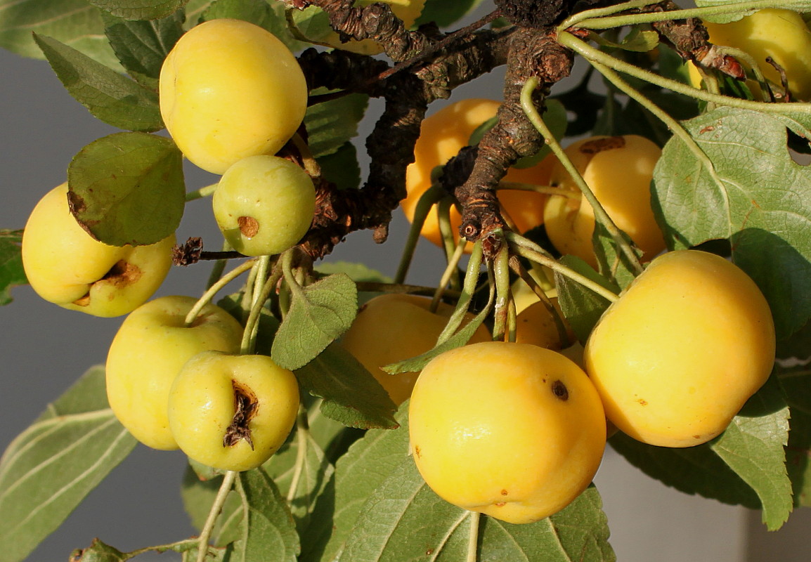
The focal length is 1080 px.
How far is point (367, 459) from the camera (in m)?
0.180
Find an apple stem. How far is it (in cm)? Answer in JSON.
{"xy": [575, 174], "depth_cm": 16.3}
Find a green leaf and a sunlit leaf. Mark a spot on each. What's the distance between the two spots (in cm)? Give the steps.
Green leaf: pixel (762, 451), depth ≈ 16.1 cm
Sunlit leaf: pixel (102, 88), depth ≈ 16.5 cm
Difference in the image plane ≈ 11.4 cm
Depth difference = 16.5 − 16.1 = 0.4 cm
Distance = √(difference in the image plane² + depth difference²) = √(11.4² + 0.4²) = 11.4 cm
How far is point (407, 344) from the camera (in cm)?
17.7
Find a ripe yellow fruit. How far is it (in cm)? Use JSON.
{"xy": [506, 429], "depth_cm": 13.7}
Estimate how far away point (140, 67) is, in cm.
18.1
